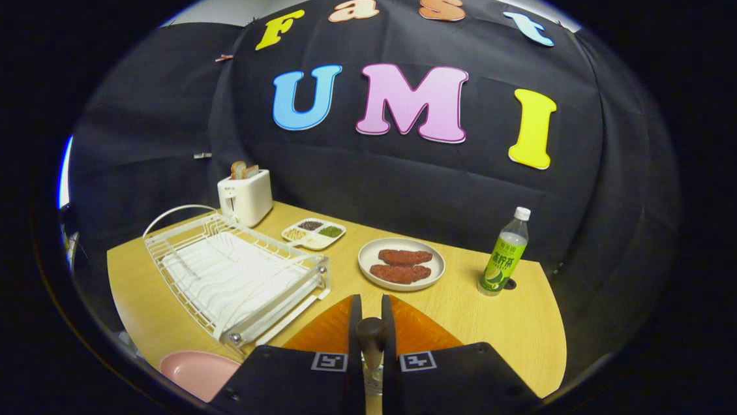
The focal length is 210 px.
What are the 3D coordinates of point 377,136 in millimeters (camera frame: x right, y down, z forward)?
(28, -252, 630)

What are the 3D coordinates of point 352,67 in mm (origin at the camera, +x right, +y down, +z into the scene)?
(-58, -544, 573)

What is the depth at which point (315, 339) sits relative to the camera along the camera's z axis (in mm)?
82

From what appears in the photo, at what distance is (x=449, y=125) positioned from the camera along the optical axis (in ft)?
1.811

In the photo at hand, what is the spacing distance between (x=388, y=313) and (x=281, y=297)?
0.218 meters

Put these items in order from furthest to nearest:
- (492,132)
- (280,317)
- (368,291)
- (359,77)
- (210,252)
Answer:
(359,77)
(492,132)
(210,252)
(368,291)
(280,317)

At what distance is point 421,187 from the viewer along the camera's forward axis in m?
0.639

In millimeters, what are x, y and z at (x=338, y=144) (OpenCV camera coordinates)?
(-102, -240, 679)

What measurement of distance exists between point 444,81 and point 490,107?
0.165 metres

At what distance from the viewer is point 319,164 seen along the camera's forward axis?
2.373 ft

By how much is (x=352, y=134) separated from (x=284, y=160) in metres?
0.305

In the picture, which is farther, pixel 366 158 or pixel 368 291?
pixel 366 158

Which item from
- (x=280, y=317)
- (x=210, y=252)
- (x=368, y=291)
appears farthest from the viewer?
(x=210, y=252)

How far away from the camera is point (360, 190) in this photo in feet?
2.316

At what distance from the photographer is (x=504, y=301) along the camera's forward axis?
1.108 ft

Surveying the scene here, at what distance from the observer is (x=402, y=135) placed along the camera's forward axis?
0.605 m

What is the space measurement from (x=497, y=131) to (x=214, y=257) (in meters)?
0.867

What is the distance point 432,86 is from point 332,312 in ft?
2.210

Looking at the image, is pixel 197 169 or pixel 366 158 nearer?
pixel 366 158

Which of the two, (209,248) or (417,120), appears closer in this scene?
(209,248)

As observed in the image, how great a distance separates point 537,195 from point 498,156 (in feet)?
0.671

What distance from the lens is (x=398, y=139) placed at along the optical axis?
2.011 feet

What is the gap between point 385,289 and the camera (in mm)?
399
